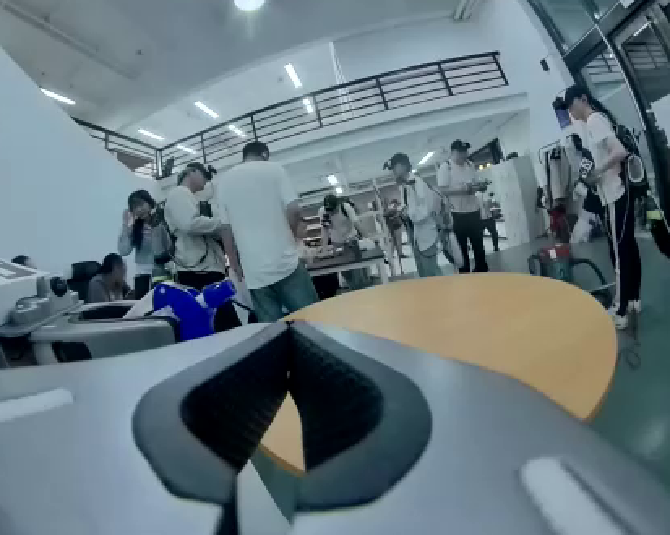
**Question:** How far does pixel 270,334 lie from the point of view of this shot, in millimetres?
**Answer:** 102mm

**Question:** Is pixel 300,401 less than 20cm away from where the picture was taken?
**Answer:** Yes

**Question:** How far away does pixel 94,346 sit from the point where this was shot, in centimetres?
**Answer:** 12.0cm

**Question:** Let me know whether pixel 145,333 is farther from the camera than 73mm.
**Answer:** Yes

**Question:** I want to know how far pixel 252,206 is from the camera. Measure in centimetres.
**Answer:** 125.4cm

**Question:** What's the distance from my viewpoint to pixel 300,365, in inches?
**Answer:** 4.2in

